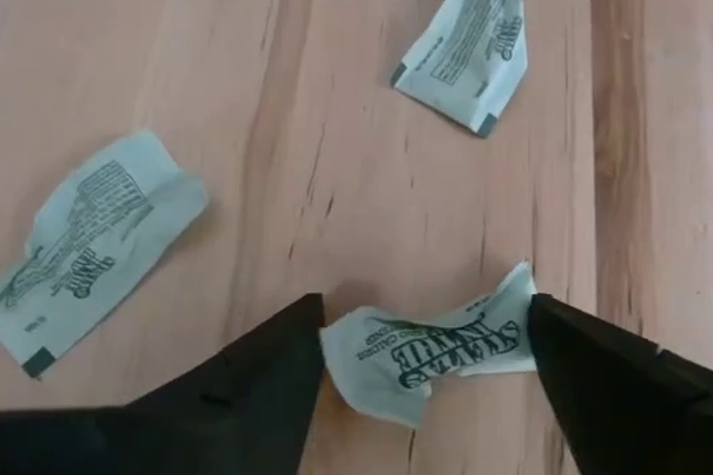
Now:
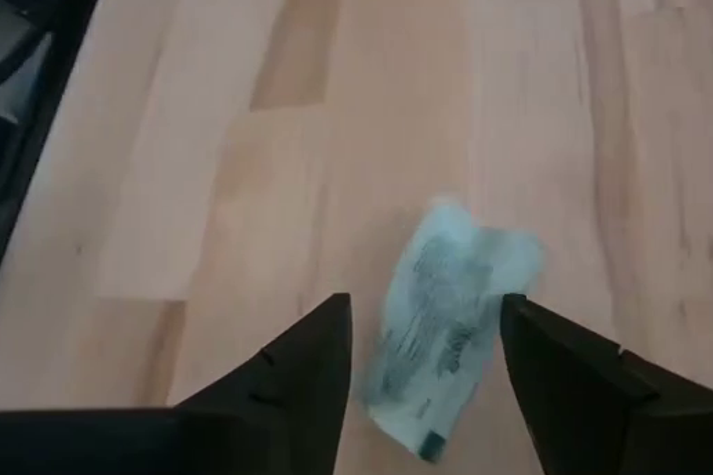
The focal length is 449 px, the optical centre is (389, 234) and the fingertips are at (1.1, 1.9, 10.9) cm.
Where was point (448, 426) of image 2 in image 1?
[62, 347]
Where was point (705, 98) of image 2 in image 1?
[361, 72]
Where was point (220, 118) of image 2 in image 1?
out of view
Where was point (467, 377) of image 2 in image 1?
[94, 305]
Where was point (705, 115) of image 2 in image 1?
[357, 87]
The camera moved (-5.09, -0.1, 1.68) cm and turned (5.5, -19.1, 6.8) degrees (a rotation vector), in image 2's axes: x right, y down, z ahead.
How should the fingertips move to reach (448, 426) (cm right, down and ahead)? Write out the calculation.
In image 1: (62, 347)
Lens distortion: small
Corrected for the turn = (62, 347) rotated by (-5.5, 19.1, -6.8) degrees = (261, 398)
Disparity in x = 261 − 448 = -187 px
Pixels from centre = 261 − 389 = -128 px
Depth = (focal length × move right − pixels from centre × move ahead) ÷ disparity = (449 × (-5.09) − (-128) × 1.68) ÷ (-187) = (-2285.41 − (-215.04)) ÷ (-187) = -2070.37 ÷ (-187) = 11.1 cm
Right of the camera = (x − centre x) × depth ÷ focal length = (448 − 389) × 11.1 ÷ 449 = 1.5 cm
Down from the camera = (y − centre y) × depth ÷ focal length = (426 − 234) × 11.1 ÷ 449 = 4.7 cm
From the fingertips = (right, down, depth) − fingertips = (1.5, 4.7, 11.1) − (1.1, 1.9, 10.9) = (0.4, 2.8, 0.2) cm
Would the fingertips close on that exact spot? no
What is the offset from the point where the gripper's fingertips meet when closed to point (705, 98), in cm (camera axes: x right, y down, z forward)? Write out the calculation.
In image 1: (361, 72)
Lens distortion: small
Corrected for the turn = (361, 72) rotated by (-5.5, 19.1, -6.8) degrees = (495, 111)
Disparity in x = 495 − 705 = -210 px
Pixels from centre = 495 − 389 = 106 px
Depth = (focal length × move right − pixels from centre × move ahead) ÷ disparity = (449 × (-5.09) − 106 × 1.68) ÷ (-210) = (-2285.41 − 178.08) ÷ (-210) = -2463.49 ÷ (-210) = 11.7 cm
Right of the camera = (x − centre x) × depth ÷ focal length = (705 − 389) × 11.7 ÷ 449 = 8.2 cm
Down from the camera = (y − centre y) × depth ÷ focal length = (98 − 234) × 11.7 ÷ 449 = -3.5 cm
From the fingertips = (right, down, depth) − fingertips = (8.2, -3.5, 11.7) − (1.1, 1.9, 10.9) = (7.1, -5.4, 0.8) cm
Would the fingertips close on that exact spot? no
